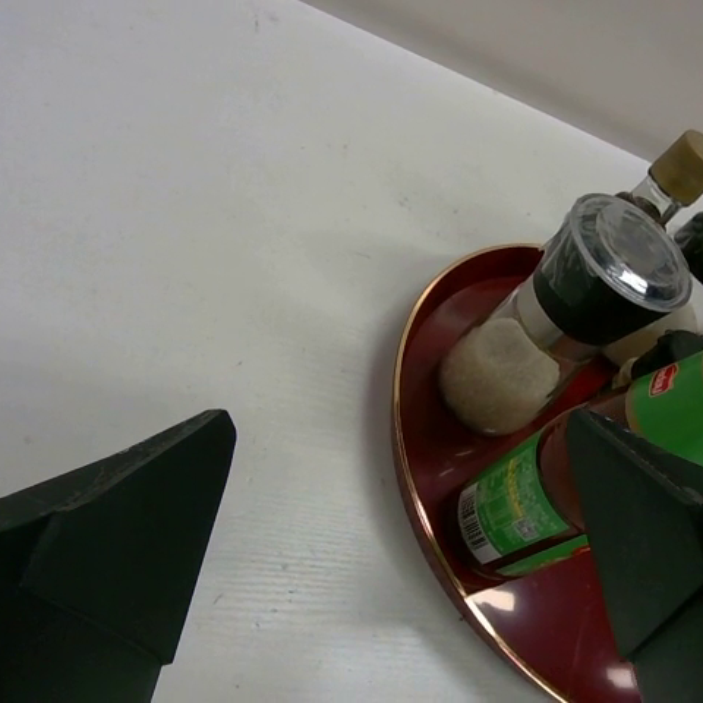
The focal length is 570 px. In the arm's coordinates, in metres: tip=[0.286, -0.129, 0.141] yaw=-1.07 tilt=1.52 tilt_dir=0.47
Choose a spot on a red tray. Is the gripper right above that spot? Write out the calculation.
Red tray: pixel (545, 621)
Going straight down, the gripper lands at: (272, 561)
Error right in the image ≈ 0.138 m
Error up in the image ≈ -0.013 m
Image right, in the arm's axes = (cos(yaw), sin(yaw)) = (cos(-1.07), sin(-1.07)) = (0.480, -0.877)
Image up, in the arm's axes = (-sin(yaw), cos(yaw)) = (0.877, 0.480)
Move = error right × image right + error up × image up = 0.138 × (0.480, -0.877) + (-0.013) × (0.877, 0.480) = (0.055, -0.127) m
New position = tip + move = (0.286, -0.129) + (0.055, -0.127) = (0.341, -0.256) m
Length of the move = √(0.055² + (-0.127)²) = 0.138 m
Lined up (within 0.02 m)? 0.138 ≥ 0.02, so no
